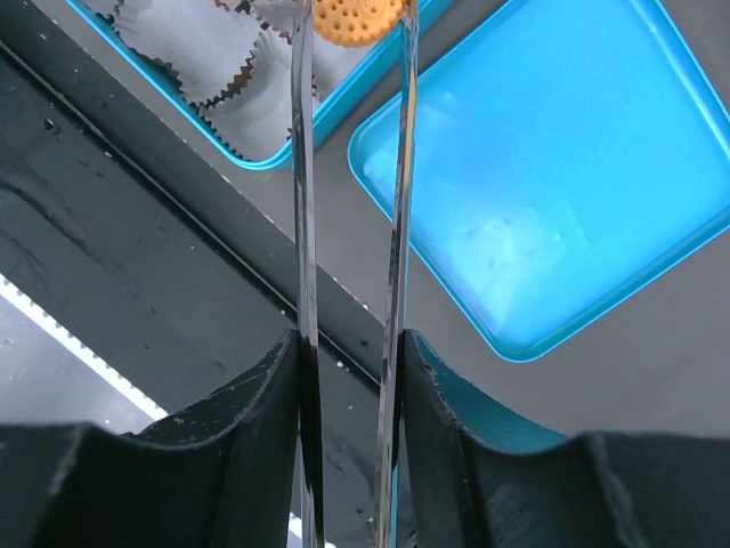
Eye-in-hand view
1. dist the spot at pixel (601, 395) to the spot at pixel (171, 368)? In centimetres, please.
It comes to 30.0 cm.
2. What's the distance from my viewpoint to the spot at pixel (601, 395)? In centimetres, please.
I'd say 30.6 cm.
3. dist the spot at pixel (500, 106) to the spot at pixel (700, 179)? In centimetres, please.
Best guess: 13.0 cm.
4. Along the viewing direction, how far away is the spot at pixel (159, 201)? In centimetres, please.
Looks like 29.3 cm.
5. Going by depth from the camera, is the spot at pixel (700, 179) the nearer one relative to the spot at pixel (171, 368)?
yes
6. distance from camera to the spot at pixel (111, 102)? In centimetres, please.
Maybe 28.9 cm.
